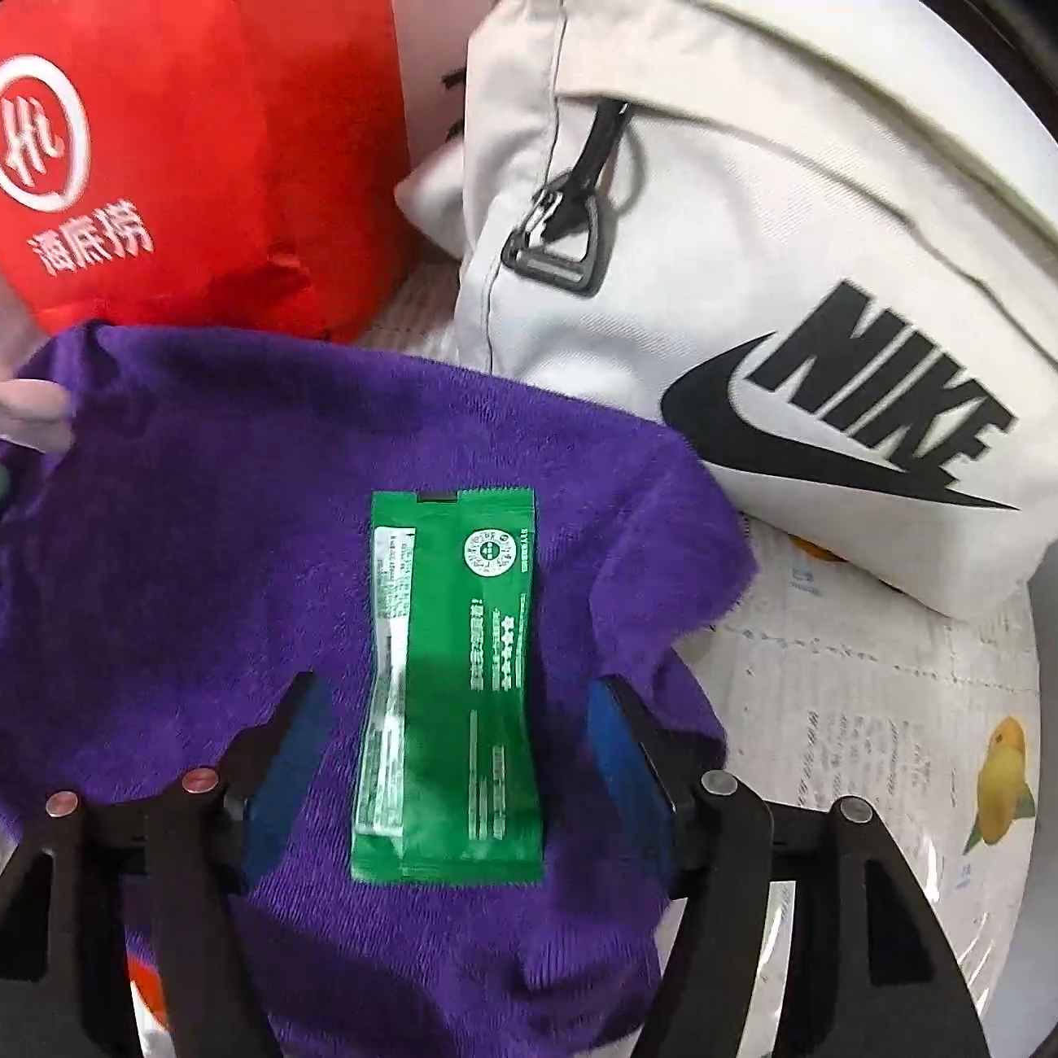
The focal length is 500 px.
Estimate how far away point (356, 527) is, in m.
0.17
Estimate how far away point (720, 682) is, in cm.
14.5
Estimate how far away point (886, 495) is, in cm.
11.6
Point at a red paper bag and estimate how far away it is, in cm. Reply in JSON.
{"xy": [121, 211], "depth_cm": 12.8}
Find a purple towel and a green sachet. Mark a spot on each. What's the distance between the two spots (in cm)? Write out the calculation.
Purple towel: pixel (93, 637), depth ≈ 15.8 cm
Green sachet: pixel (447, 798), depth ≈ 13.0 cm
Gap across the image ≈ 14.5 cm
Depth gap = 15.8 - 13.0 = 2.8 cm
Total distance = sqrt(gap across the image^2 + depth gap^2) = sqrt(14.5^2 + 2.8^2) = 14.8 cm
